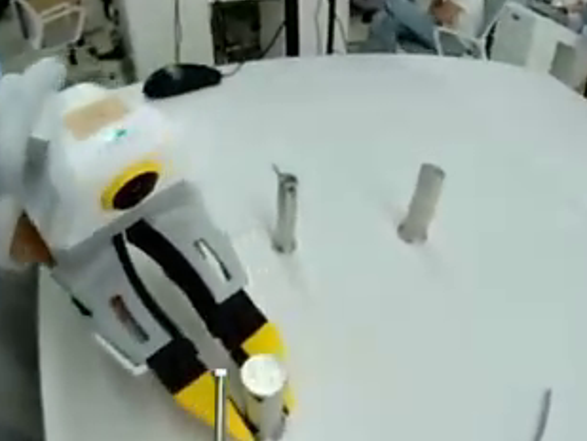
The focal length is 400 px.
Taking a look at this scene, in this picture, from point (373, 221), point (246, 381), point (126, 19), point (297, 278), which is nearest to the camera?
point (246, 381)

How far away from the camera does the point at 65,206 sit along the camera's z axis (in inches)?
5.05

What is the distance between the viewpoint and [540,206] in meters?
0.393

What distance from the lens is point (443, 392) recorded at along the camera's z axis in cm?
22.2

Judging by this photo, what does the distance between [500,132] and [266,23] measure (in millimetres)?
2087

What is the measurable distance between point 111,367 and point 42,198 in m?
0.132

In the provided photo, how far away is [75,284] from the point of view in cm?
16.4

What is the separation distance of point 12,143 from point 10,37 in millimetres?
5255

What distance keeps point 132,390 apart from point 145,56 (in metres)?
2.025

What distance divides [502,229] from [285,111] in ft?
0.911

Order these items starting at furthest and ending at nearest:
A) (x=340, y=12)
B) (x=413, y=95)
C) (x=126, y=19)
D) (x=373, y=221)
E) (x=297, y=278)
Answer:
(x=340, y=12) > (x=126, y=19) > (x=413, y=95) > (x=373, y=221) > (x=297, y=278)

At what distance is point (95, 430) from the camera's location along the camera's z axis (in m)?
0.183

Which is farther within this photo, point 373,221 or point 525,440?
point 373,221

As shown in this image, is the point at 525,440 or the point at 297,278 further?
the point at 297,278

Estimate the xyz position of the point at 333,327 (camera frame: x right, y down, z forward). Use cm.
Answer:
(2.7, 6.7, 25.2)

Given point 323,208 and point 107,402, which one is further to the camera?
point 323,208

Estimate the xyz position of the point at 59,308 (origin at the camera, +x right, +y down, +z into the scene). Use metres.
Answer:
(-0.164, 0.058, 0.245)

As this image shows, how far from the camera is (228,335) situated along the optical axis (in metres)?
0.188

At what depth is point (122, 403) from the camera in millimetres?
198

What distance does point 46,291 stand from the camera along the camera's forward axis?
25.6 centimetres

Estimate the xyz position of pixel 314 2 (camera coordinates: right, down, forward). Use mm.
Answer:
(168, -1155, 1912)

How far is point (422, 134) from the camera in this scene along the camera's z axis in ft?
1.547

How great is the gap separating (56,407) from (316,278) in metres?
0.194
